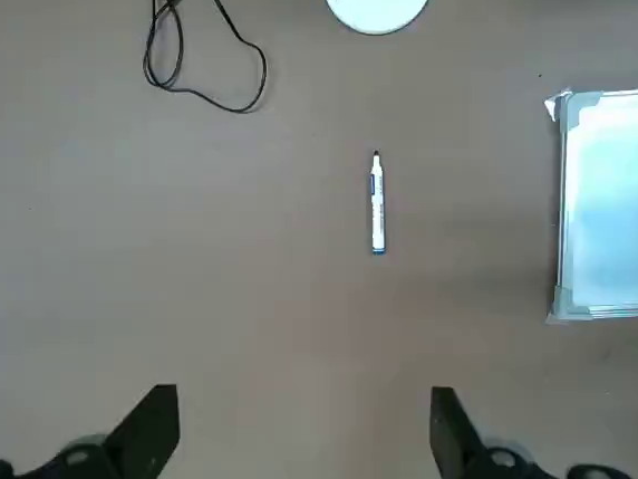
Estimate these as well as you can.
Looking through the camera, the spot at (404, 392) is about 612 millimetres away.
From the viewpoint of this photo, the spot at (85, 476) is 89 millimetres away.
The Euclidean distance from the spot at (611, 364) to the marker at (377, 204) measures 398 millimetres.
From the viewpoint of this photo, the marker at (377, 204) is 576 millimetres away.
